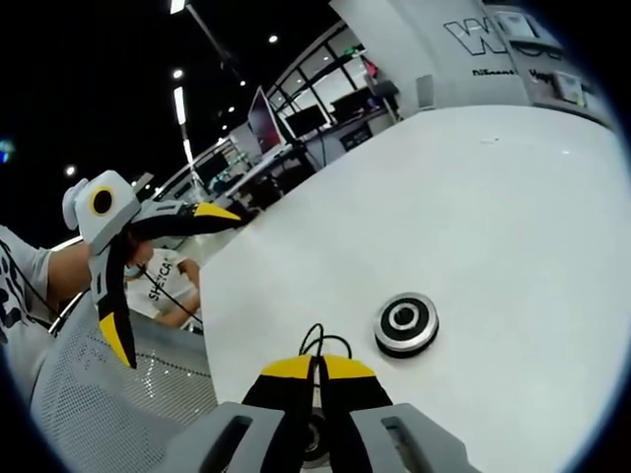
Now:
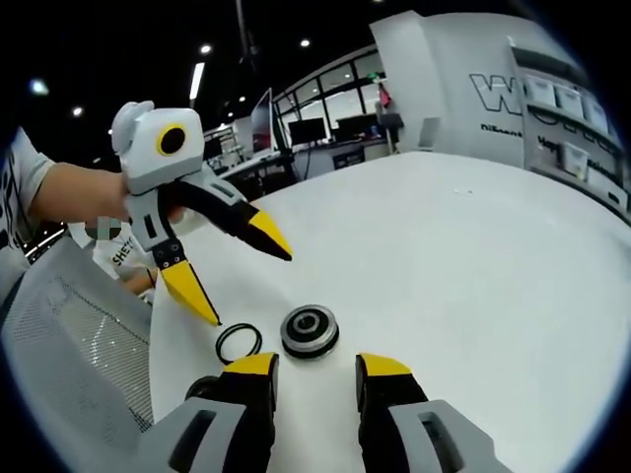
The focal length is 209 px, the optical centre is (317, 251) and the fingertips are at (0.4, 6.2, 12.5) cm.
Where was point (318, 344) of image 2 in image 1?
[421, 341]
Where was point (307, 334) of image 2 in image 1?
[407, 331]
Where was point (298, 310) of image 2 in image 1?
[390, 303]
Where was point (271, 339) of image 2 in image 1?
[358, 344]
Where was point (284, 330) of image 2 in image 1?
[379, 329]
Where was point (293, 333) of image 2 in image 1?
[390, 331]
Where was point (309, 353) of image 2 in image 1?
[410, 351]
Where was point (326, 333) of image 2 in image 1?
[428, 326]
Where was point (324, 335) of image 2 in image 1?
[427, 329]
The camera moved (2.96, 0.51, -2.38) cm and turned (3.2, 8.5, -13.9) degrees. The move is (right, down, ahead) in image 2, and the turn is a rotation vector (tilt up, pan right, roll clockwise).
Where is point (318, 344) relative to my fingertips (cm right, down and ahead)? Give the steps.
In image 1: (421, 341)
Lens distortion: too large to triangulate
Depth ≈ 12.9 cm
Right of the camera ≈ 0.1 cm
Down from the camera ≈ 6.2 cm
Offset = (right, down, depth) − fingertips = (0.1, 6.2, 12.9) − (0.4, 6.2, 12.5) = (-0.3, 0.0, 0.4) cm
Between the fingers? yes
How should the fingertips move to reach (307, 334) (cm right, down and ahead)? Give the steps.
In image 1: (407, 331)
Lens distortion: too large to triangulate
Depth ≈ 13.5 cm
Right of the camera ≈ -0.7 cm
Down from the camera ≈ 5.7 cm
Offset = (right, down, depth) − fingertips = (-0.7, 5.7, 13.5) − (0.4, 6.2, 12.5) = (-1.1, -0.5, 1.0) cm
Between the fingers? maybe
